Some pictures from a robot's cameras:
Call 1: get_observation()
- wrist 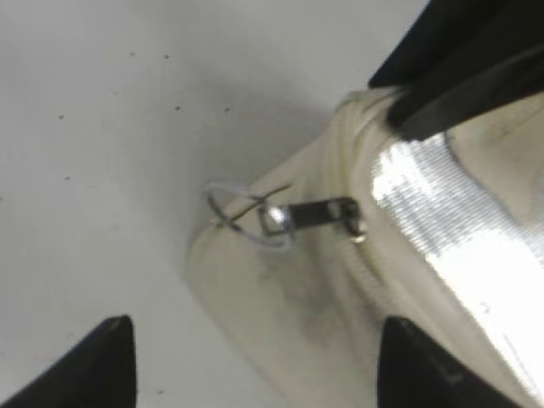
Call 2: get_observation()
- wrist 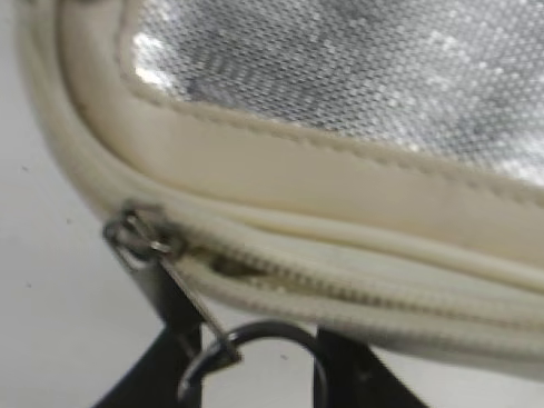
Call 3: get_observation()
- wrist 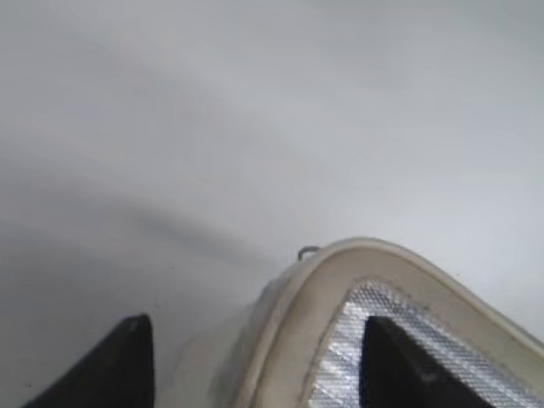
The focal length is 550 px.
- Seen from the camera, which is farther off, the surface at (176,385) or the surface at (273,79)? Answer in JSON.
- {"value": "surface at (273,79)"}
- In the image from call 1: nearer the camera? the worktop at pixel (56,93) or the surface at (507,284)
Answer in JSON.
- {"value": "surface at (507,284)"}
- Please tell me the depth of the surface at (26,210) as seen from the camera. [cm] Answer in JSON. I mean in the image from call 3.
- {"value_cm": 28.9}
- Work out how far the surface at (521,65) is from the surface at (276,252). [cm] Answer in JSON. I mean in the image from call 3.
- {"value_cm": 26.9}
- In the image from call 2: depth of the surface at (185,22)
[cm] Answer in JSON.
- {"value_cm": 8.2}
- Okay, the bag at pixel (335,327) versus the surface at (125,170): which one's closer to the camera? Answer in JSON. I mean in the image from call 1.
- {"value": "bag at pixel (335,327)"}
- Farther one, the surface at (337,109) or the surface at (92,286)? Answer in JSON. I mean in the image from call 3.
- {"value": "surface at (337,109)"}
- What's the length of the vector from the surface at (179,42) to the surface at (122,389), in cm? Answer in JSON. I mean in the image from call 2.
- {"value_cm": 5.5}
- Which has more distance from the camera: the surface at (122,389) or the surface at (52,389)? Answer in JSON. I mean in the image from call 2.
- {"value": "surface at (52,389)"}
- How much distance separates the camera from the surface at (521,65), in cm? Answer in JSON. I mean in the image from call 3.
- {"value_cm": 44.9}
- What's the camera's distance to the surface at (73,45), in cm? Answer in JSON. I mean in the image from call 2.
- {"value_cm": 8.5}
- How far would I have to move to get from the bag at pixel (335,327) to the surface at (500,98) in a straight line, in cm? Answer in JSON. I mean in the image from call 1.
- {"value_cm": 9.2}
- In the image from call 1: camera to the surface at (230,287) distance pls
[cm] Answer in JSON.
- {"value_cm": 26.3}
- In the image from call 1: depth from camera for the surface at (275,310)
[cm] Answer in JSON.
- {"value_cm": 23.3}
